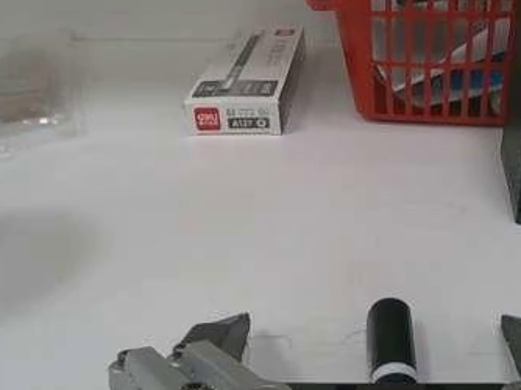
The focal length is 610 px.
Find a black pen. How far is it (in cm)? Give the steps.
Position in the image: (390, 342)
Edge pixels: (367, 340), (412, 340)
Apparent span = 412 - 367 = 45 px
Real span ≈ 1.5 cm
Distance = focal length * real span / apparent span = 610 * 1.5 / 45 = 20.3 cm
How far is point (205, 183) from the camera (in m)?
0.32
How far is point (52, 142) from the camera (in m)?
0.37
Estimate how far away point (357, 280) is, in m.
0.25
